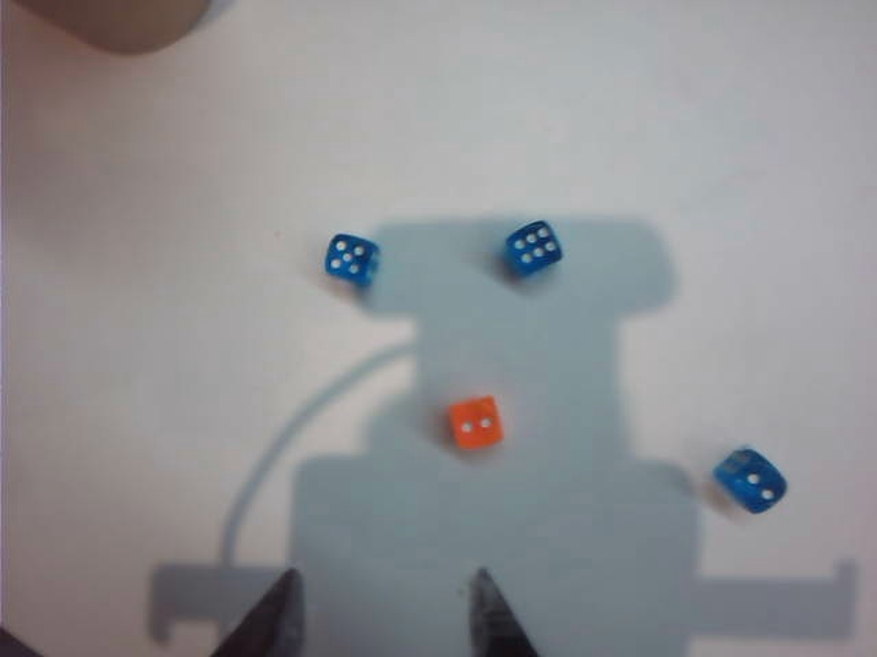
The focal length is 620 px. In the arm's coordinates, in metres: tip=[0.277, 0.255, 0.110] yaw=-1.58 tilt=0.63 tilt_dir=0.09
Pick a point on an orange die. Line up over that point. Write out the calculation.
Orange die: at (476, 423)
Spot straight below the gripper: (435, 485)
Gap right in the picture ~ 0.011 m
Gap up in the picture ~ 0.017 m
Picture right, in the arm's axes = (cos(yaw), sin(yaw)) = (cos(-1.58), sin(-1.58)) = (-0.009, -1.000)
Picture up, in the arm's axes = (-sin(yaw), cos(yaw)) = (1.000, -0.009)
Move = gap right * picture right + gap up * picture up = 0.011 * (-0.009, -1.000) + 0.017 * (1.000, -0.009) = (0.017, -0.011) m
Goal = tip + move = (0.277, 0.255) + (0.017, -0.011) = (0.294, 0.244) m
Distance to move = sqrt(0.017**2 + (-0.011)**2) = 0.02025 m
Lined up before moving (within 0.02 m)? 0.02025 >= 0.02, so no
